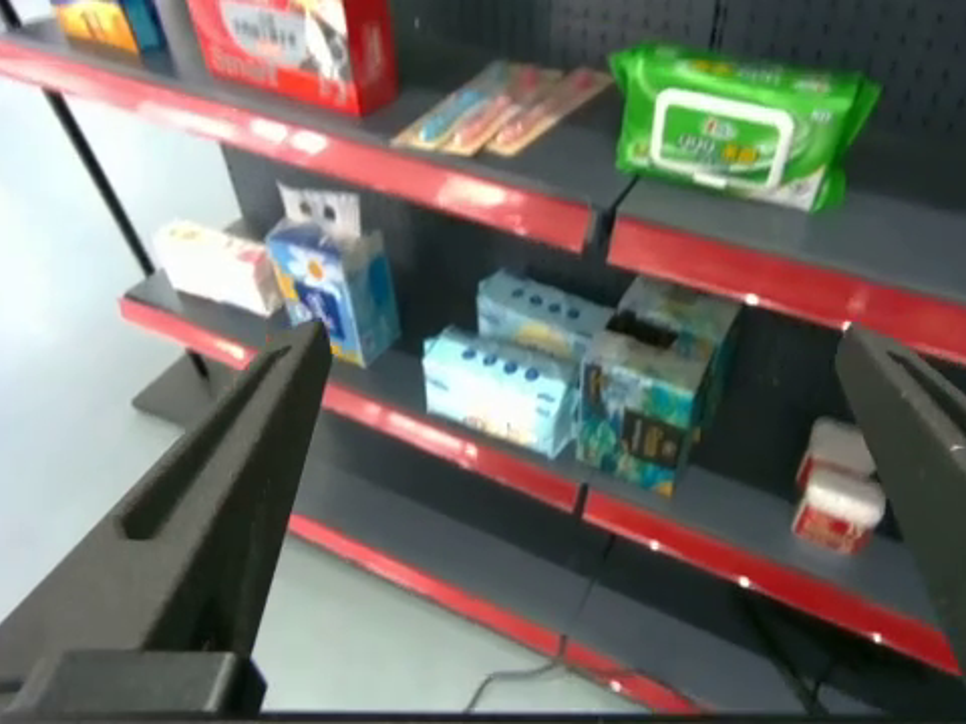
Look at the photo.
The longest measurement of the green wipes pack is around 188 mm.
